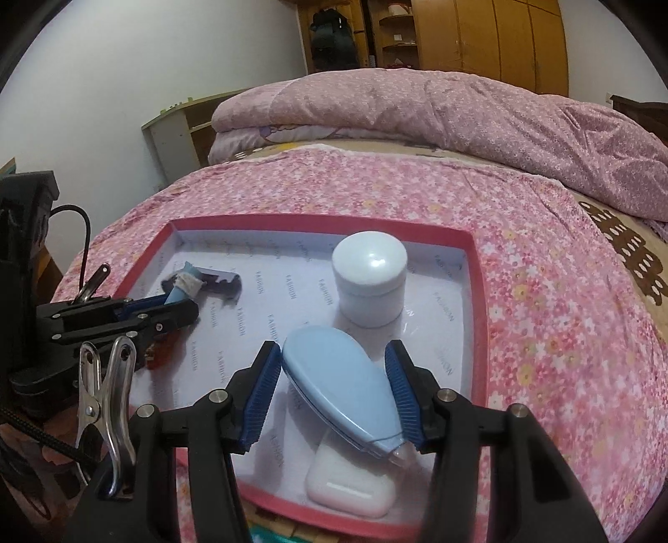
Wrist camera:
Which sits closer to the camera, the white case seen at (350, 488) or the surface at (226, 350), in this frame? Use a full sentence.
Of the two, the white case seen at (350, 488) and the surface at (226, 350), the one nearest the camera is the white case seen at (350, 488).
Which sits closer to the camera, the blue dispenser seen at (342, 389) or the surface at (398, 104), in this frame? Use a full sentence.
Of the two, the blue dispenser seen at (342, 389) and the surface at (398, 104), the one nearest the camera is the blue dispenser seen at (342, 389).
Which sits closer to the camera, the surface at (368, 277) or the surface at (400, 392), in this frame? Use a full sentence.
Of the two, the surface at (368, 277) and the surface at (400, 392), the one nearest the camera is the surface at (400, 392).
